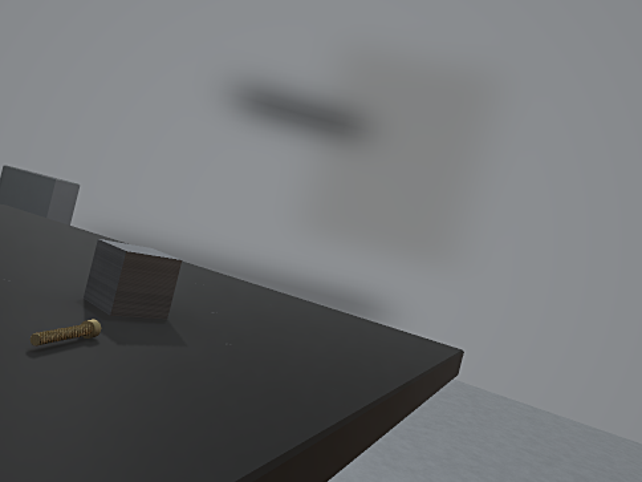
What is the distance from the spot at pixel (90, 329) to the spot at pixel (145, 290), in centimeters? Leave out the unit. 7.7
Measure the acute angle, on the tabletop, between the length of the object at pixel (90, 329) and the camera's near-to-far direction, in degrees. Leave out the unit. 11
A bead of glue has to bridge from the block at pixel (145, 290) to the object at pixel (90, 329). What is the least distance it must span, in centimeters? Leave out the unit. 5.5
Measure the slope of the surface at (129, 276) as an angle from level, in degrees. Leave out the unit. 90
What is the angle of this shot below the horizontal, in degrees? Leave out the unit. 0
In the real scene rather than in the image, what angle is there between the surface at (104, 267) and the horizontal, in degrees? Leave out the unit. 90
